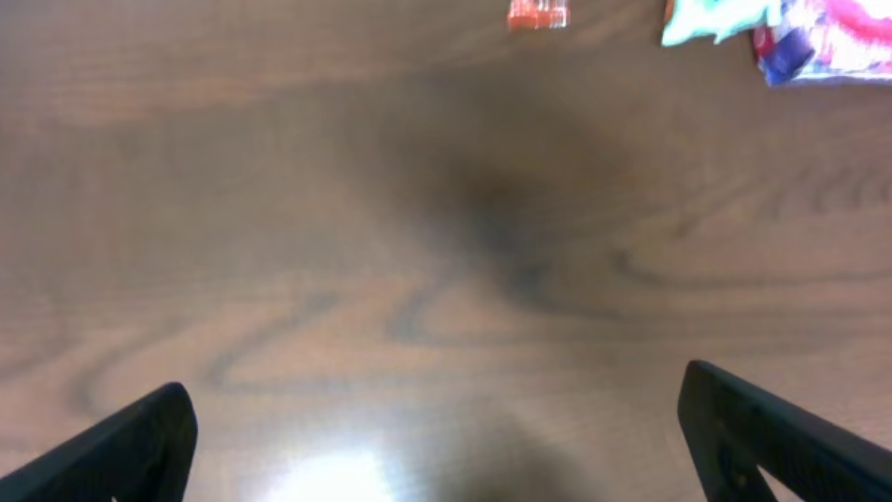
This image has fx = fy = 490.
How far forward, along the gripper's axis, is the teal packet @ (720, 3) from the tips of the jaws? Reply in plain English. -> Projected onto the approach axis, the distance from the fingertips to the teal packet @ (720, 3) comes to 34.0 cm.
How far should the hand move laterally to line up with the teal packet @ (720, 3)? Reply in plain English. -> Compared with the fingertips, the teal packet @ (720, 3) sits off to the side by 22.6 cm to the right.
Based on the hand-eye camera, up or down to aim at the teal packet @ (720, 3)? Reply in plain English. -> Judging by the wrist camera, the tool tip reaches alignment with the teal packet @ (720, 3) by moving up.
